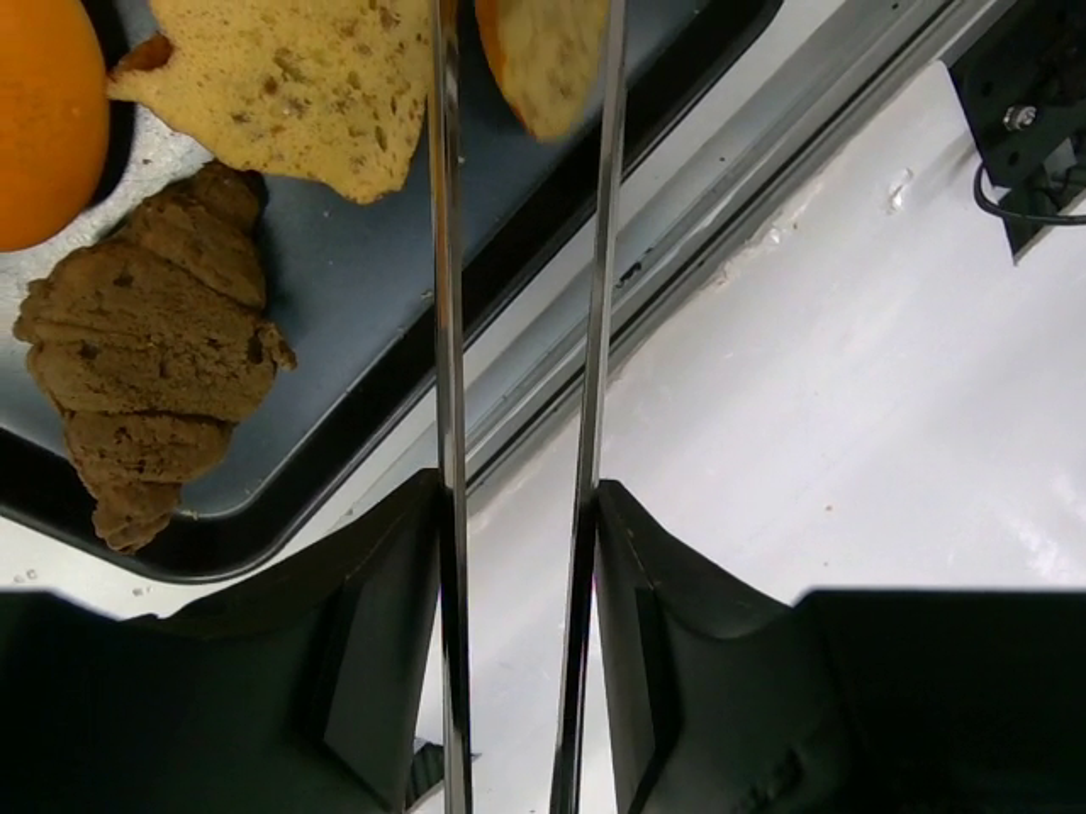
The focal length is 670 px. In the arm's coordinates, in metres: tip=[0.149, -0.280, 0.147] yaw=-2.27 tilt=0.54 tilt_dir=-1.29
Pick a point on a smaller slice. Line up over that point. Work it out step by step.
Smaller slice: pixel (543, 60)
Where the gripper would land: (424, 319)
Gap right in the picture: about 0.039 m
Gap up in the picture: about 0.090 m
Picture right, in the arm's axes = (cos(yaw), sin(yaw)) = (cos(-2.27), sin(-2.27)) = (-0.644, -0.765)
Picture up, in the arm's axes = (-sin(yaw), cos(yaw)) = (0.765, -0.644)
Move = gap right * picture right + gap up * picture up = 0.039 * (-0.644, -0.765) + 0.090 * (0.765, -0.644) = (0.044, -0.088) m
New position = tip + move = (0.149, -0.280) + (0.044, -0.088) = (0.193, -0.368) m
Distance to move = sqrt(0.044^2 + (-0.088)^2) = 0.098 m
Lined up before the move (within 0.02 m)? 0.098 >= 0.02, so no
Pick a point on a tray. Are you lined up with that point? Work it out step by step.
Tray: pixel (374, 289)
Where the gripper would land: (424, 319)
Gap right in the picture: about -0.019 m
Gap up in the picture: about 0.013 m
Picture right, in the arm's axes = (cos(yaw), sin(yaw)) = (cos(-2.27), sin(-2.27)) = (-0.644, -0.765)
Picture up, in the arm's axes = (-sin(yaw), cos(yaw)) = (0.765, -0.644)
Move = gap right * picture right + gap up * picture up = -0.019 * (-0.644, -0.765) + 0.013 * (0.765, -0.644) = (0.022, 0.006) m
New position = tip + move = (0.149, -0.280) + (0.022, 0.006) = (0.171, -0.274) m
Distance to move = sqrt(0.022^2 + 0.006^2) = 0.023 m
Lined up (within 0.02 m)? 0.023 >= 0.02, so no
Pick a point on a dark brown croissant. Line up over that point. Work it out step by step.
Dark brown croissant: pixel (153, 356)
Where the gripper would land: (424, 319)
Gap right in the picture: about -0.086 m
Gap up in the picture: about 0.012 m (measured in the arm's xy plane; from this camera angle, the point appears below the landing spot)
Picture right, in the arm's axes = (cos(yaw), sin(yaw)) = (cos(-2.27), sin(-2.27)) = (-0.644, -0.765)
Picture up, in the arm's axes = (-sin(yaw), cos(yaw)) = (0.765, -0.644)
Move = gap right * picture right + gap up * picture up = -0.086 * (-0.644, -0.765) + 0.012 * (0.765, -0.644) = (0.065, 0.058) m
New position = tip + move = (0.149, -0.280) + (0.065, 0.058) = (0.214, -0.222) m
Distance to move = sqrt(0.065^2 + 0.058^2) = 0.087 m
Lined up before the move (within 0.02 m)? 0.087 >= 0.02, so no
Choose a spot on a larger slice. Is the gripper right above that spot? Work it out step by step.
Larger slice: pixel (289, 77)
Where the gripper would land: (424, 319)
Gap right in the picture: about -0.037 m
Gap up in the picture: about 0.085 m
Picture right, in the arm's axes = (cos(yaw), sin(yaw)) = (cos(-2.27), sin(-2.27)) = (-0.644, -0.765)
Picture up, in the arm's axes = (-sin(yaw), cos(yaw)) = (0.765, -0.644)
Move = gap right * picture right + gap up * picture up = -0.037 * (-0.644, -0.765) + 0.085 * (0.765, -0.644) = (0.089, -0.026) m
New position = tip + move = (0.149, -0.280) + (0.089, -0.026) = (0.238, -0.306) m
Distance to move = sqrt(0.089^2 + (-0.026)^2) = 0.093 m
Lined up (within 0.02 m)? 0.093 >= 0.02, so no
